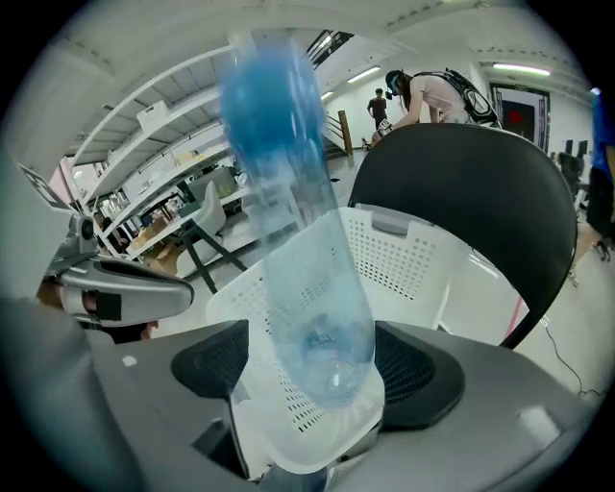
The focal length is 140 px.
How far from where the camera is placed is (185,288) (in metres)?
0.102

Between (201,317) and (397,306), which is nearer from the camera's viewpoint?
(397,306)

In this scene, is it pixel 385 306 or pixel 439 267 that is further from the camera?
pixel 385 306

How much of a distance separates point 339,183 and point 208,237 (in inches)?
66.99

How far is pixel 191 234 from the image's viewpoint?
653 mm

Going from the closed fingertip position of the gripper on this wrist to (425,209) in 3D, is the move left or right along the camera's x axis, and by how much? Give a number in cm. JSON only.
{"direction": "right", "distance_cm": 21.6}

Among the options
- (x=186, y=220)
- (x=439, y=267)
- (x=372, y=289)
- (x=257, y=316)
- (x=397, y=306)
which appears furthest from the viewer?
(x=186, y=220)

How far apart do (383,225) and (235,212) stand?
197.4cm

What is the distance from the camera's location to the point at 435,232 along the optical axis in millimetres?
194

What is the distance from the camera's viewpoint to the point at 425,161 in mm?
191

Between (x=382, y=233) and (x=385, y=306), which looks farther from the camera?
(x=385, y=306)

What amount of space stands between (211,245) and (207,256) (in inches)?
3.83

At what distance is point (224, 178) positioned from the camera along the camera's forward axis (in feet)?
3.425

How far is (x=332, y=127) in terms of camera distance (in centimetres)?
357.3

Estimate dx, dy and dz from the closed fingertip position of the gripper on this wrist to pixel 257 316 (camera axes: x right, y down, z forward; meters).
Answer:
(-0.097, 0.081, 0.168)

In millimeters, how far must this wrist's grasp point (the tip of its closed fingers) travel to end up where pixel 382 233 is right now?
254

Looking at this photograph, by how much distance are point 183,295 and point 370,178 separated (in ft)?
1.265

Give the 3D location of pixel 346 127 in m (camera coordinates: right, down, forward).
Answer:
(1.019, -3.279, 3.081)

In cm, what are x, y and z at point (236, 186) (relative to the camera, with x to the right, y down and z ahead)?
(-64.8, -58.9, 118.6)

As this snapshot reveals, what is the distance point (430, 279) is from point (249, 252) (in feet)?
5.038

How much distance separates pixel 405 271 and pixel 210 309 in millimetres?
374

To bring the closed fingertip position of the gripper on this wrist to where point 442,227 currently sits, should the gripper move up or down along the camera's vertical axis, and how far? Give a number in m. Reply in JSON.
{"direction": "up", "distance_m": 0.094}

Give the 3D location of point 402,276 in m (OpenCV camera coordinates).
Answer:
(0.212, 0.056, 0.291)

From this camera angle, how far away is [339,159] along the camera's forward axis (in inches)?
142.25

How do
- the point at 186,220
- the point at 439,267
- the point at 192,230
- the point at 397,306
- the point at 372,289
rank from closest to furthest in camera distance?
1. the point at 439,267
2. the point at 397,306
3. the point at 372,289
4. the point at 192,230
5. the point at 186,220

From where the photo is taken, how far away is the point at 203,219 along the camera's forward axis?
2.242ft

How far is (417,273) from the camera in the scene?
255 mm
